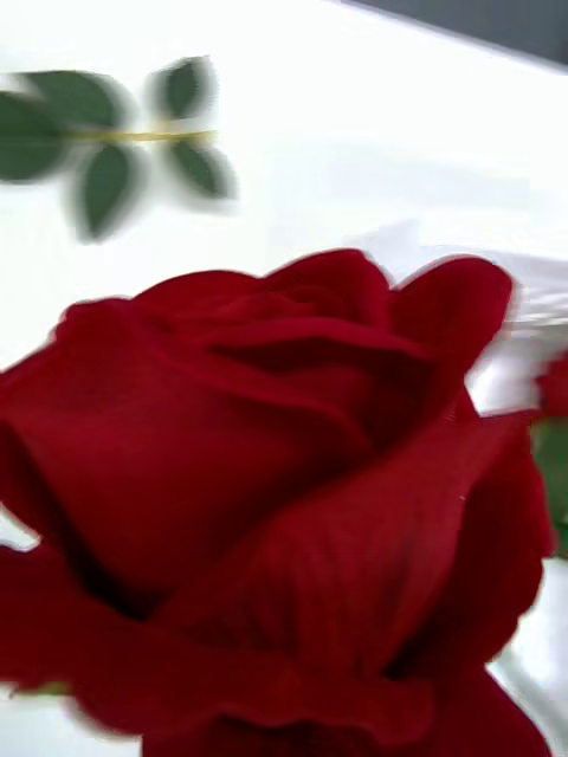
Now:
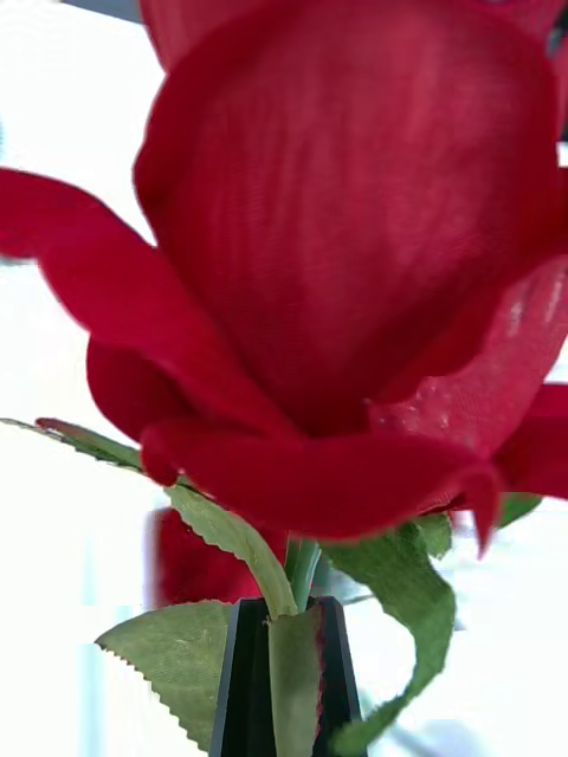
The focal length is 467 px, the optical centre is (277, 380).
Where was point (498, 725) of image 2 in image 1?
out of view
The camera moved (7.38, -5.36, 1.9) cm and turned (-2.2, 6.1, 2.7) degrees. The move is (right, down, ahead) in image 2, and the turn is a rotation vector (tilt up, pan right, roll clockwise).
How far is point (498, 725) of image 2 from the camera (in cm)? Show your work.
Same point in image 1: out of view, so can't triangulate
Estimated depth ~ 36.1 cm
